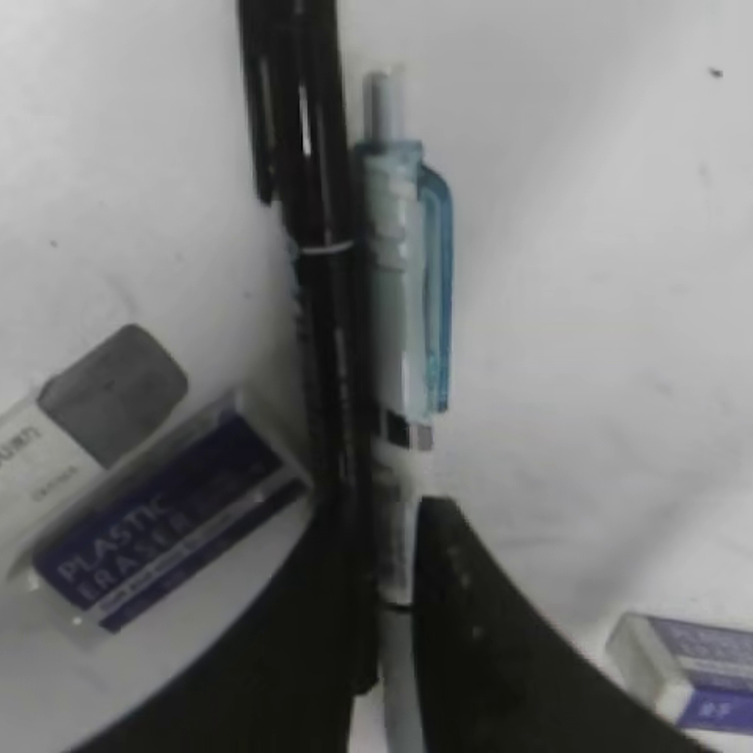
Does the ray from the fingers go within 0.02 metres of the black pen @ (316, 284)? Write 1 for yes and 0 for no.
0
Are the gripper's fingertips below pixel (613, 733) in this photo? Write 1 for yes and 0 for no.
0
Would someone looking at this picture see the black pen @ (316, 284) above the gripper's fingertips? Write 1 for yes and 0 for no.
1
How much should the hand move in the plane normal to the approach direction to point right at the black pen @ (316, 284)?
left by 0.4 inches, up by 1.7 inches
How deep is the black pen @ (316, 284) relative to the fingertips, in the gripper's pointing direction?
0.5 inches
